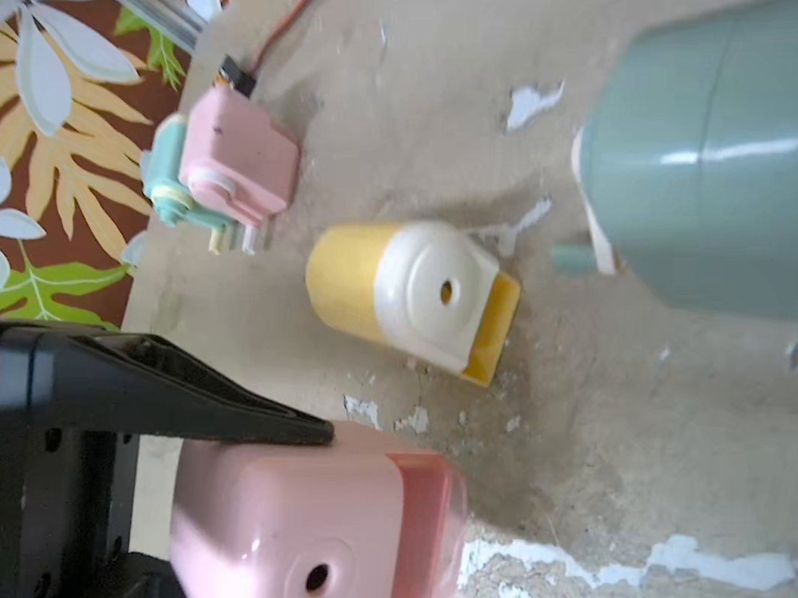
Checking the cream-and-yellow pencil sharpener at <408, 286> against the pink pencil sharpener at <241, 156>, the farther from the camera turns out to be the pink pencil sharpener.
As the crow flies, the cream-and-yellow pencil sharpener at <408, 286> to the pink pencil sharpener at <241, 156> is twenty-six centimetres.
The pink pencil sharpener at <241, 156> is roughly nine centimetres across.
